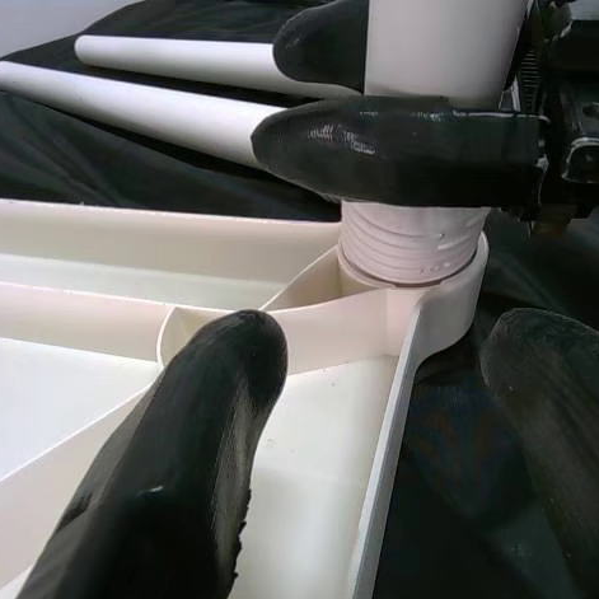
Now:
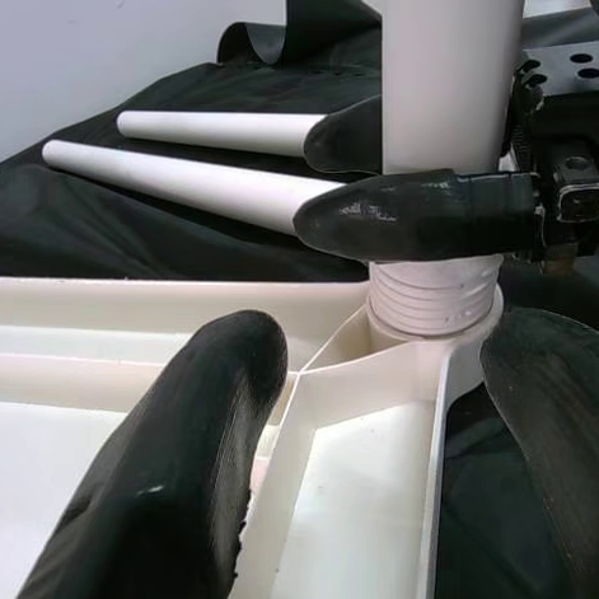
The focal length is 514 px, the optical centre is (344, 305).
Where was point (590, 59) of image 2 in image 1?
out of view
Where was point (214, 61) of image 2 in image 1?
out of view
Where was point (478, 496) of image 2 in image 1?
[446, 444]
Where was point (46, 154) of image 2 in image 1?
out of view
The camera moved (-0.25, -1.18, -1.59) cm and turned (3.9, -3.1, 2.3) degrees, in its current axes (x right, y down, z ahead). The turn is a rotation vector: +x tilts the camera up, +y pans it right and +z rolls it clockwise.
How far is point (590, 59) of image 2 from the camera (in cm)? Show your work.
In image 1: out of view, so can't triangulate
Depth by eye: about 15.6 cm
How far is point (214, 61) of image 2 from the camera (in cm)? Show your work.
In image 1: out of view, so can't triangulate
Depth by eye: about 75.9 cm
